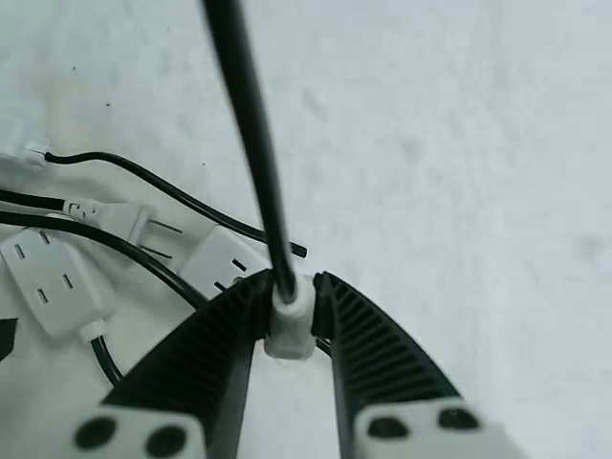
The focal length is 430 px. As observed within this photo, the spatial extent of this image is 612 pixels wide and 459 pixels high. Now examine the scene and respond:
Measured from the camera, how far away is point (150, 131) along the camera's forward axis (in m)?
0.20

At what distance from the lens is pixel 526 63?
0.681 feet

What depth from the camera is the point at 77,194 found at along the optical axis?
7.98 inches

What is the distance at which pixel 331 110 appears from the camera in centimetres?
20.6

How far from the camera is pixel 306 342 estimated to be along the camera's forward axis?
0.13 metres

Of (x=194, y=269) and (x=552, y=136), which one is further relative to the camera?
(x=552, y=136)

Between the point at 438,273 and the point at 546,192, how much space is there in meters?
0.06

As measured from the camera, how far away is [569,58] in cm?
20.7

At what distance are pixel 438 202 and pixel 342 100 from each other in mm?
66

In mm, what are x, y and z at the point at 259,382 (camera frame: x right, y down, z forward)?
(-25, 69, 196)

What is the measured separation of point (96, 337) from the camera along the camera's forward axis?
7.76 inches

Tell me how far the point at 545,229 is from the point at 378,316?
5.09 inches

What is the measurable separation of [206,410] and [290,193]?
132mm

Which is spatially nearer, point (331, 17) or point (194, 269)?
point (194, 269)

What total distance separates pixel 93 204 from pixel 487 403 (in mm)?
196

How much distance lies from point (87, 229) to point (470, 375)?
18.1cm

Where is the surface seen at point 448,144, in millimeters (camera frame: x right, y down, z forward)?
(63, -40, 204)

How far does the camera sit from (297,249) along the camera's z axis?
19.8 cm

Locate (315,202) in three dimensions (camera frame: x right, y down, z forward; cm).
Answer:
(0.0, -1.3, 20.2)

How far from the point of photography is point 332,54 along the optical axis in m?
0.21
